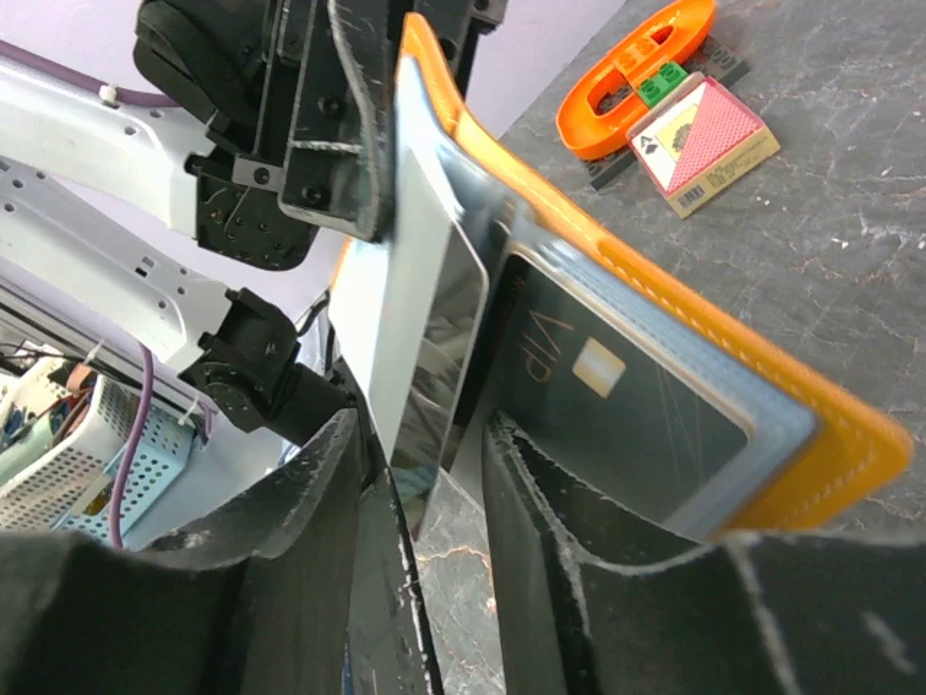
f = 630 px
If the picture were reflected across its vertical centre line, is the glossy grey card at pixel (437,333) then to the right or left of the pinkish-red patterned flat pack at pixel (701,138)? Answer in JSON.
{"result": "right"}

Does the dark grey card at pixel (628,419) miss out on being the more distant of it and the pinkish-red patterned flat pack at pixel (701,138) from the lens? Answer in JSON.
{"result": "yes"}

After turning the image a quarter turn counterclockwise, would the pinkish-red patterned flat pack at pixel (701,138) sit above or below the glossy grey card at pixel (437,333)? Answer in JSON.
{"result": "above"}

If you stood opposite the camera facing the lens, which side is the holder at pixel (686,333) on, left or right? Answer in JSON.
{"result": "left"}

If the lens is focused on the dark grey card at pixel (628,419), should I tell the photographer to turn the focus farther or nearer to sharpen the pinkish-red patterned flat pack at pixel (701,138)? Answer in JSON.
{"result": "farther"}

